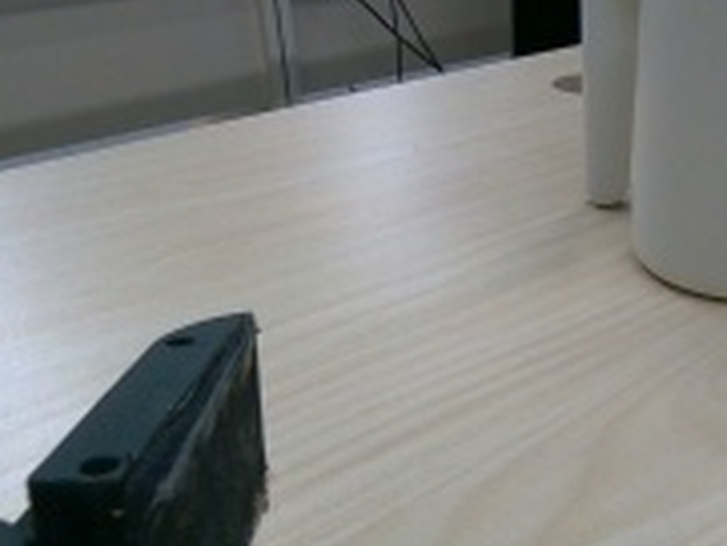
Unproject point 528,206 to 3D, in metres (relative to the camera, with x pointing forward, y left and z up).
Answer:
(0.346, -0.067, 0.026)

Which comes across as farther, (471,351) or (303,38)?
(303,38)

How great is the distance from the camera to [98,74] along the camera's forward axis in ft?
5.425

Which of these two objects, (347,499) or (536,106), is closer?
(347,499)

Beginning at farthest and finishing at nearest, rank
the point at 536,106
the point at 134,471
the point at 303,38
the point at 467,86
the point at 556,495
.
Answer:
the point at 303,38 → the point at 467,86 → the point at 536,106 → the point at 556,495 → the point at 134,471

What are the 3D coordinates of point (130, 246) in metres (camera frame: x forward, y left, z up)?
(0.344, 0.087, 0.010)

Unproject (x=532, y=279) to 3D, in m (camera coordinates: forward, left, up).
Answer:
(0.289, -0.057, -0.002)

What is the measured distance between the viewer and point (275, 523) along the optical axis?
19.6cm

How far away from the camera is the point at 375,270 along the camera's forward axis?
0.306 m

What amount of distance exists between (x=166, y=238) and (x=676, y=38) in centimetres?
20.4

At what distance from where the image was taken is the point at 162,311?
0.964 feet

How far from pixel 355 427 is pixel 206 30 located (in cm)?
159.3

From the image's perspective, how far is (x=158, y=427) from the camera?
0.257 ft

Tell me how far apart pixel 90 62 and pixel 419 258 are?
4.811 feet

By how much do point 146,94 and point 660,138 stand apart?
1560 millimetres

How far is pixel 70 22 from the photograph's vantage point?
1601 millimetres

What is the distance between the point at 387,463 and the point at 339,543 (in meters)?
0.028

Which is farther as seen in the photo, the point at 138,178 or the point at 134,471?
the point at 138,178

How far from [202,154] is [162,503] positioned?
0.379 m

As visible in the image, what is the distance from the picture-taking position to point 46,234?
36.3 cm

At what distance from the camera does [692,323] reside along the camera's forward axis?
0.834 feet

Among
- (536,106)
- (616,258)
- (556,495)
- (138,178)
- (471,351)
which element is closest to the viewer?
(556,495)

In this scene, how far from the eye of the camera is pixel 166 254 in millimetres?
333
